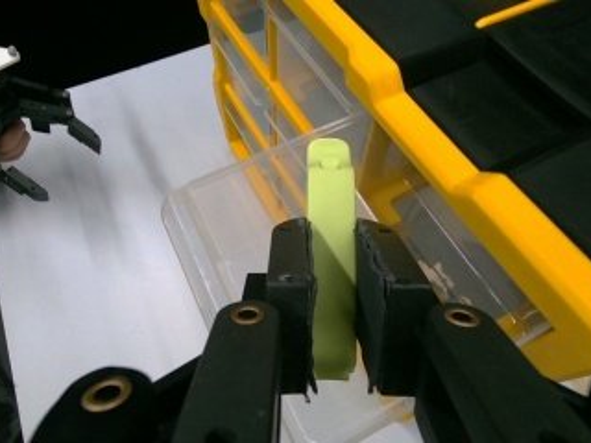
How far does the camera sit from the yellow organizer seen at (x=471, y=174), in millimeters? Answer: 159 mm
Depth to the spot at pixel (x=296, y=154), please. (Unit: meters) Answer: 0.183 m
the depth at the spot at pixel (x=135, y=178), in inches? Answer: 20.9 in
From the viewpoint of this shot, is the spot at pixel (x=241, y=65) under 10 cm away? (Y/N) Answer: N
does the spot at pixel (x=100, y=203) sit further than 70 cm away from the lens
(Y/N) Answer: N
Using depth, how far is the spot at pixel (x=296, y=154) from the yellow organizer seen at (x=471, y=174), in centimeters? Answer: 7.4 cm
